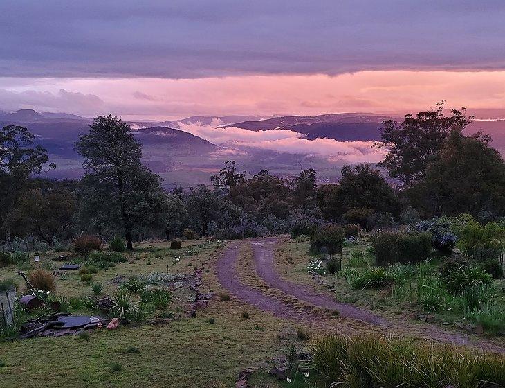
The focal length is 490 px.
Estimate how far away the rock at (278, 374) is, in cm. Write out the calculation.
Opposite edges: (268, 371), (287, 376)
Real span: about 27.9 cm
Apparent span = sqrt((287 - 268)^2 + (376 - 371)^2) = 20 px
Distance = focal length * real span / apparent span = 490 * 27.9 / 20 = 683.5 cm
